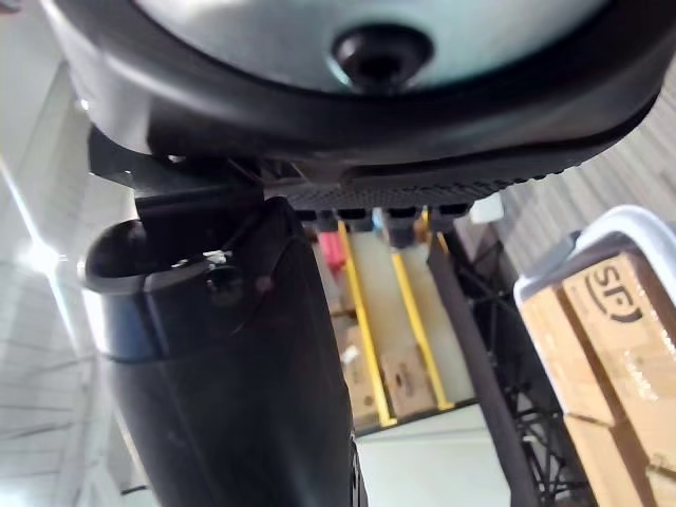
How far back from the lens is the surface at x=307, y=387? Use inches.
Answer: 2.7 inches
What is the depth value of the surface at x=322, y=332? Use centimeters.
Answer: 7.5 centimeters
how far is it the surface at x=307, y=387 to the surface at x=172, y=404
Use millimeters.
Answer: 26 millimeters
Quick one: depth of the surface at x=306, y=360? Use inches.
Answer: 2.7 inches
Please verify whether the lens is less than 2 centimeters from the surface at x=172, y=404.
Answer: no
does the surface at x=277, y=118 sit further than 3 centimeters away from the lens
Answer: yes
